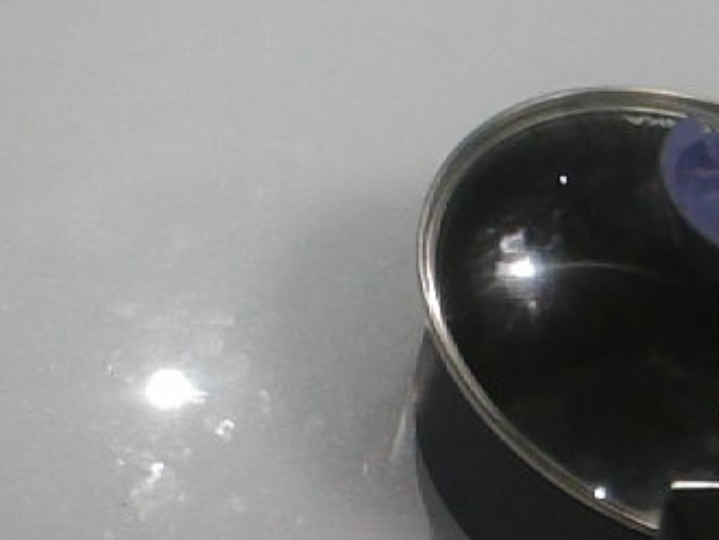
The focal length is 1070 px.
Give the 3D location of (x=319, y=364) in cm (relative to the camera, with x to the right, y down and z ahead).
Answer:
(-1.6, 3.7, 41.0)

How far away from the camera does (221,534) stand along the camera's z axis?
365 mm

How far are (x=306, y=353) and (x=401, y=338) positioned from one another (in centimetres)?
3.9

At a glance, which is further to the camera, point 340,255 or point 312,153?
point 312,153

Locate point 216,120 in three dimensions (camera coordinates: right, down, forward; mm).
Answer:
(-64, -67, 478)

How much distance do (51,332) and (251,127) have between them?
0.438ft

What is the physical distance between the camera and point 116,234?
437mm

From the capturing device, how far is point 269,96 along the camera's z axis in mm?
490

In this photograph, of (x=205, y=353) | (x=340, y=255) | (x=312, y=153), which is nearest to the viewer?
(x=205, y=353)

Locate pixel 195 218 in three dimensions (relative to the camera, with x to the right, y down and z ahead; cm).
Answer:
(-6.9, -2.1, 44.6)

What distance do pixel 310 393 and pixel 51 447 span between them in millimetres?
97

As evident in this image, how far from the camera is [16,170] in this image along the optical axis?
1.480ft

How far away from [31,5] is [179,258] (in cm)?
16.8

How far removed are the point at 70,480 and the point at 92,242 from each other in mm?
106

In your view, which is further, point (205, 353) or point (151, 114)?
point (151, 114)

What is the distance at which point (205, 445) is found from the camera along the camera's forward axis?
0.384 m

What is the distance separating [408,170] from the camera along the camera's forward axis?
0.471m

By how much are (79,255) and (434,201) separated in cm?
16.1

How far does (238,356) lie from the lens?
1.339 feet

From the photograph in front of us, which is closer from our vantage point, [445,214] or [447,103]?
[445,214]

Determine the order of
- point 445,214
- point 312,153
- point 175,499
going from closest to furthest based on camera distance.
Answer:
point 445,214, point 175,499, point 312,153

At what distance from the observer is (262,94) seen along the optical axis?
19.32 inches

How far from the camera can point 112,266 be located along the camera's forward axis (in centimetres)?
42.7
